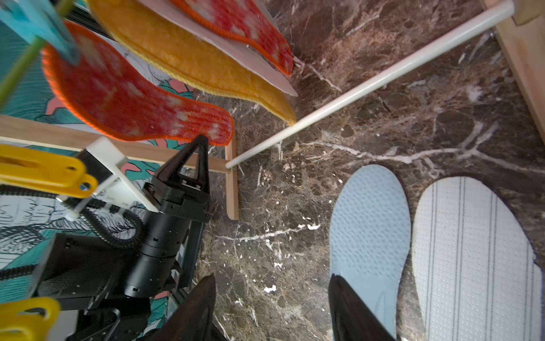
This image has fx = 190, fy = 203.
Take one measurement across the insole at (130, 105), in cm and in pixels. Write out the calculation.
Actual size ≈ 6.7 cm
Edge pixels: (112, 137), (146, 79)
Size in the image = sqrt((146 - 112)^2 + (137 - 79)^2) = 67 px
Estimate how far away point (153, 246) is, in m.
0.234
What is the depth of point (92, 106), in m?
0.146
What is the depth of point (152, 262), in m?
0.233
